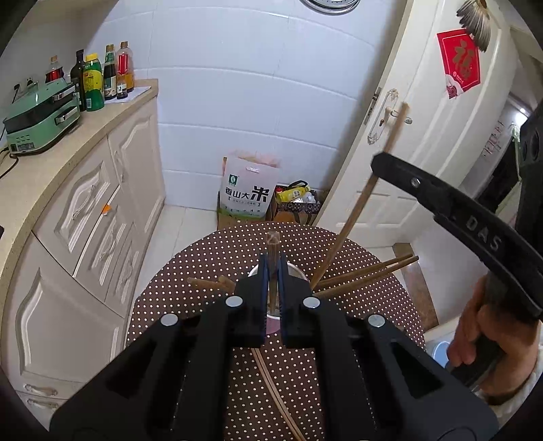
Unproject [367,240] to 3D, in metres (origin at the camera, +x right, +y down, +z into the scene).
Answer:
(0.647, 0.206, 1.322)

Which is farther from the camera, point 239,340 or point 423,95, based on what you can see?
point 423,95

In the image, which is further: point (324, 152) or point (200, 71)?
point (324, 152)

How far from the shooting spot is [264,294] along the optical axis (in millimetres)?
84

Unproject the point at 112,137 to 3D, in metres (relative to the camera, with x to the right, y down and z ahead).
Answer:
(-0.530, -0.241, 0.510)

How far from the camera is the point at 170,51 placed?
61.7 centimetres

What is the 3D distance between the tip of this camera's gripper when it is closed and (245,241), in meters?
0.274

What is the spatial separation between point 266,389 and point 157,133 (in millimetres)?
1092

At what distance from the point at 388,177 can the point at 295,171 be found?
1.020 metres

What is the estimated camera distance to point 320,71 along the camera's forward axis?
2.432 feet

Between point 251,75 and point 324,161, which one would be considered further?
point 324,161

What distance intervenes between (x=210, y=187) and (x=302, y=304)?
117.4cm

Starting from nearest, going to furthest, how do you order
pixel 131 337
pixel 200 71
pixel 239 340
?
pixel 239 340, pixel 131 337, pixel 200 71

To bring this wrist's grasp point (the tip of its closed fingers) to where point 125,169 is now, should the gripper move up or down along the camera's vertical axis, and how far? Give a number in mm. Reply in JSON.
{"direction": "up", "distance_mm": 193}

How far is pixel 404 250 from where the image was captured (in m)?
1.462

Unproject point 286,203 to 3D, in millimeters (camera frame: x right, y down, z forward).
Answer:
(73, -36, 1100)

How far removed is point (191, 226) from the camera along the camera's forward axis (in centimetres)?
120.5

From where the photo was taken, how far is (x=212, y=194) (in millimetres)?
1217

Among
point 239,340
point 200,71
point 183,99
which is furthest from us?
point 183,99

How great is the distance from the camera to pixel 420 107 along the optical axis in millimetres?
631

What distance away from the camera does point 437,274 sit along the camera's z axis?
1.222 meters

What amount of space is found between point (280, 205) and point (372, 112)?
639 mm

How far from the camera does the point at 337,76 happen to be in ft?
2.478

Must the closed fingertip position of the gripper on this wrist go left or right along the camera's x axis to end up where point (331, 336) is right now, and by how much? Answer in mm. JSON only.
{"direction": "right", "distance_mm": 19}

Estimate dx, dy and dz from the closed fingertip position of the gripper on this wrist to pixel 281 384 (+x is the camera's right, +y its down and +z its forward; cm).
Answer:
(1.4, 22.0, 9.7)

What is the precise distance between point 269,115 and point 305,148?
256mm

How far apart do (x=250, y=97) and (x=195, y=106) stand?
25.7cm
